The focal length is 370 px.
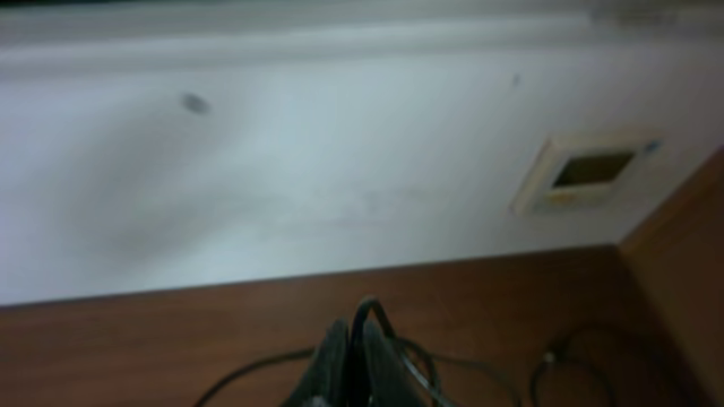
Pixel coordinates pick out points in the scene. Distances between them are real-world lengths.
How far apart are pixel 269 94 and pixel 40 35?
0.168 metres

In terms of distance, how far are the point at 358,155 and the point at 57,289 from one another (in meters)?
0.487

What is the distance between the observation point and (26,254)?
1.465ft

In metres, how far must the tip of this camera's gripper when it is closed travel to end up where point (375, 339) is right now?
0.017

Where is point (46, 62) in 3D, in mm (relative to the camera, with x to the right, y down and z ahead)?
(-229, -103, 267)

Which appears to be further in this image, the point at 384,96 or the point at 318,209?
the point at 318,209

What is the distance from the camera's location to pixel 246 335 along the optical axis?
0.520 m

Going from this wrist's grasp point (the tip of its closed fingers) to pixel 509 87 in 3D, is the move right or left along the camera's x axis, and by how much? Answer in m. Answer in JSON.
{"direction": "right", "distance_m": 0.137}

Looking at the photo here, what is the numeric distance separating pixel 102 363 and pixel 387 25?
55.6 centimetres

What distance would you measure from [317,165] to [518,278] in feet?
1.274

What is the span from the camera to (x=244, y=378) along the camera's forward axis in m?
0.486

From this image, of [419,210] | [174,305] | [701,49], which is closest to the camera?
[701,49]

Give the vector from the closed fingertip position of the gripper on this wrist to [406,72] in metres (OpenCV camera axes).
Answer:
(0.040, -0.143, 0.213)

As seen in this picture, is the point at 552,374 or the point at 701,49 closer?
the point at 701,49

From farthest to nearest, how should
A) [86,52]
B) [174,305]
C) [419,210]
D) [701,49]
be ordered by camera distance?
[174,305] → [419,210] → [701,49] → [86,52]

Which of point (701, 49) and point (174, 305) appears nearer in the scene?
point (701, 49)

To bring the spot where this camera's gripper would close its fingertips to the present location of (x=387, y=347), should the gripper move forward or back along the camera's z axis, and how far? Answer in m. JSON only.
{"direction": "back", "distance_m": 0.019}

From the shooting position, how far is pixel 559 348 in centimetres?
51.4

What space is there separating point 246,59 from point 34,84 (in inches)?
6.35

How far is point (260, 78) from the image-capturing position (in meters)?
0.296

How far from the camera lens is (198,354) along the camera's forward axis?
503 millimetres

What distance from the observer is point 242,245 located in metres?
0.489

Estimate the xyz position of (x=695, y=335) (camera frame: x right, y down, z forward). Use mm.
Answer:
(468, 185, 507)

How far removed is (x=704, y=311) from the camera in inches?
19.51

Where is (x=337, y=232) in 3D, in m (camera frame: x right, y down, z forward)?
(-0.028, 0.040, 0.489)

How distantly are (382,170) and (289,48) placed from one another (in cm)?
16.7

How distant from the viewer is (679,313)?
1.737 feet
